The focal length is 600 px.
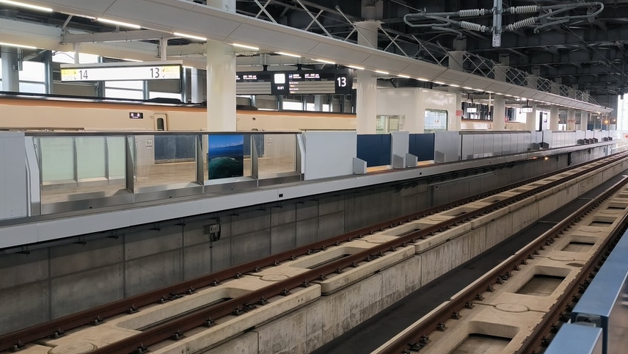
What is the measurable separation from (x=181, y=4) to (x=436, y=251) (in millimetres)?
7236

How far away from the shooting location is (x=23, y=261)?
7.72m

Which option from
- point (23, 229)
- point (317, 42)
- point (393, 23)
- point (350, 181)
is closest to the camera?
point (23, 229)

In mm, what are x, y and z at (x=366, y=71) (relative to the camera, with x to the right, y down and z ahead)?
(1993, -3979, 22849)

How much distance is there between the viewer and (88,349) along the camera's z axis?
6441mm

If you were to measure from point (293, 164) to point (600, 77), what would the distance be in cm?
4002

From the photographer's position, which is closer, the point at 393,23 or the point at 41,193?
the point at 41,193

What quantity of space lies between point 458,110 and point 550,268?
24.1 m

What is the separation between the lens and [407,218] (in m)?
15.1

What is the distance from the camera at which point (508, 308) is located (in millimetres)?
8510

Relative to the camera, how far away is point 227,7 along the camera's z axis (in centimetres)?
1424

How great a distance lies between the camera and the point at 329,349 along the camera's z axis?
8.63m

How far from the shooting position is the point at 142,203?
31.7ft

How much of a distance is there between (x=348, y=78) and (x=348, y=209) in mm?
11615

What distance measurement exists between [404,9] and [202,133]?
11749mm

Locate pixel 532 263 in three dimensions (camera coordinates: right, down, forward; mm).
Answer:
(4089, 1609, 11149)

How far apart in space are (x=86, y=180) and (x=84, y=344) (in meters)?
3.00

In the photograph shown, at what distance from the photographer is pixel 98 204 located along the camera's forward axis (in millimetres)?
9156

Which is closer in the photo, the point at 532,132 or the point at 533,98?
the point at 532,132

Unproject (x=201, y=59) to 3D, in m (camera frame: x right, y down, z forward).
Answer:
(-4.11, -4.30, 22.30)

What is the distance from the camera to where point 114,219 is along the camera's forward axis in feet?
29.0

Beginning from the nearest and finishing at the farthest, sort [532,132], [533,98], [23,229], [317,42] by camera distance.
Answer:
[23,229] < [317,42] < [532,132] < [533,98]

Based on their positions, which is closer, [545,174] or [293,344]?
[293,344]
